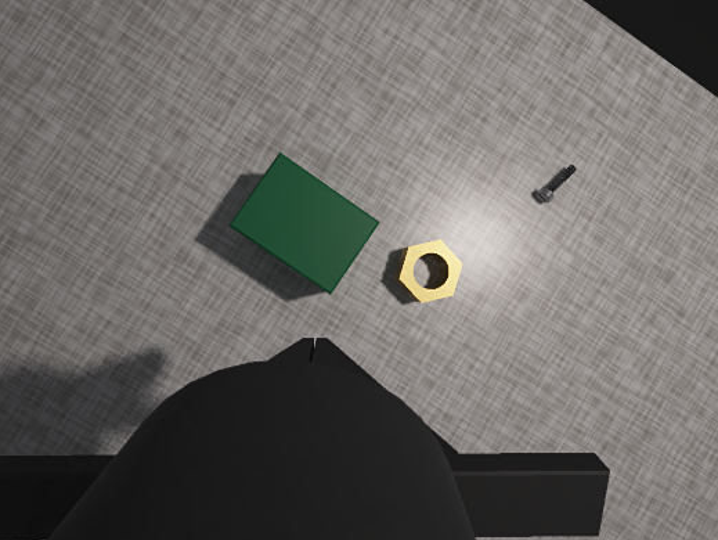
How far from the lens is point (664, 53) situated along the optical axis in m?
1.235

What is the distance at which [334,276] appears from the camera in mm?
246

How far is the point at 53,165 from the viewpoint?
28.1 centimetres

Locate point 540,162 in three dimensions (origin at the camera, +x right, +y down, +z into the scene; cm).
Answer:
(13.3, -7.8, 31.7)

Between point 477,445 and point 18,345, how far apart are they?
0.322 metres

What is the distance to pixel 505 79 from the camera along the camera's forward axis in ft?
1.033

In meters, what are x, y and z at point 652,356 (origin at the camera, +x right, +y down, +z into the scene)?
(0.221, 0.066, 0.325)

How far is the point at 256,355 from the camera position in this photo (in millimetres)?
293

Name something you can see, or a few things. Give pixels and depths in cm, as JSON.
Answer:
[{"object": "nut", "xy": [444, 277], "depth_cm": 29.5}, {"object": "block", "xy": [305, 223], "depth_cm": 24.5}, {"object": "bolt", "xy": [554, 186], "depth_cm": 30.9}]

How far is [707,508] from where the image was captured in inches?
12.91

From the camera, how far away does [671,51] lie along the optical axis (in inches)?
48.70

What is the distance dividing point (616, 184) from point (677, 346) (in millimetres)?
132

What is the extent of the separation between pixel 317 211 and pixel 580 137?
0.696 ft

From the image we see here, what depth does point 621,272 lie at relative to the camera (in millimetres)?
323

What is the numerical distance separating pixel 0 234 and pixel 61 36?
0.449 feet
